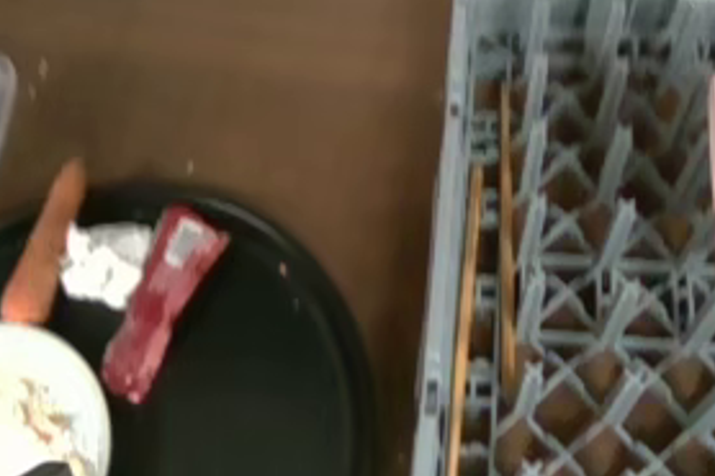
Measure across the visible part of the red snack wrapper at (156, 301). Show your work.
Actual span ≈ 12.9 cm
Edge pixels: (109, 390), (200, 220)
Span in pixels = √((200 − 109)² + (390 − 220)²) = 193 px
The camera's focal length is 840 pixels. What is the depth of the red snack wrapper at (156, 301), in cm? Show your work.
Distance from the camera = focal length × actual span ÷ span in pixels = 840 × 12.9 ÷ 193 = 56.1 cm
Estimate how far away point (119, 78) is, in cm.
68.3
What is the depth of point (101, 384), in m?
0.548
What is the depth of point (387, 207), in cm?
61.0
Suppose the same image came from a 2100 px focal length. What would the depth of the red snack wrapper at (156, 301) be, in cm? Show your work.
Distance from the camera = focal length × actual span ÷ span in pixels = 2100 × 12.9 ÷ 193 = 140.4 cm
